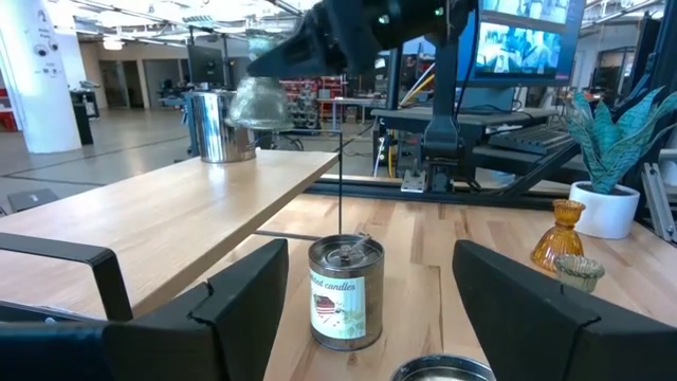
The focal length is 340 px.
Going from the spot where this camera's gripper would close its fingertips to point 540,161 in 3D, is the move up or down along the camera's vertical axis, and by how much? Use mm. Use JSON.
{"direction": "up", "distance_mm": 89}

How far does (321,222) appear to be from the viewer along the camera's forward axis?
60.3cm

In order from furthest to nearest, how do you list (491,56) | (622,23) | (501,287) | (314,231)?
(622,23) > (491,56) > (314,231) > (501,287)

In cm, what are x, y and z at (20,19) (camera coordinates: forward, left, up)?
(315.3, 297.2, 161.8)

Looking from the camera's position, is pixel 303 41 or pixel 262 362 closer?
pixel 262 362

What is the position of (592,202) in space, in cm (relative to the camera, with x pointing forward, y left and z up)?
(56.3, -41.7, -1.4)

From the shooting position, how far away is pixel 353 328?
31.2cm

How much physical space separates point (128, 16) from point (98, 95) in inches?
43.06

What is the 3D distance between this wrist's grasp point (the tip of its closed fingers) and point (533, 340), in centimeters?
5.1

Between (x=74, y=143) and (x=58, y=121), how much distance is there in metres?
0.258

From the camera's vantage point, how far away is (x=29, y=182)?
2757 millimetres

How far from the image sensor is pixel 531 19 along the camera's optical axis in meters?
0.993

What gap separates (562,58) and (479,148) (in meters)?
0.554

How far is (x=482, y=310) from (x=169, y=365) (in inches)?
2.92

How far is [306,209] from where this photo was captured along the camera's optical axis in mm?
660

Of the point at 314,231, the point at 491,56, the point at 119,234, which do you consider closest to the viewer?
the point at 119,234

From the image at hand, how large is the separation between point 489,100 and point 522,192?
46.5 centimetres

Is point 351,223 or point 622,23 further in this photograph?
point 622,23

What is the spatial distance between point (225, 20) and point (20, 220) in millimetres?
4231

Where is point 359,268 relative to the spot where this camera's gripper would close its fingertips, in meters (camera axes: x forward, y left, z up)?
(0.189, -0.005, -0.045)

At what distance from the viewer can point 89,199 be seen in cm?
33.6

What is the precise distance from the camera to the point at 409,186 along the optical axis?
0.728 metres

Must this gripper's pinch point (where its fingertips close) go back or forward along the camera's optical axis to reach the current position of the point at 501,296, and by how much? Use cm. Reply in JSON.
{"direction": "back", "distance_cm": 3.0}

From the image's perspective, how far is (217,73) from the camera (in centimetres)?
362.1

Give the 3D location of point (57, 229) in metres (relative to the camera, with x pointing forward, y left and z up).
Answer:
(0.274, 0.230, -0.028)

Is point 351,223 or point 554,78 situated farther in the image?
point 554,78

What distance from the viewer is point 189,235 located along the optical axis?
0.262m
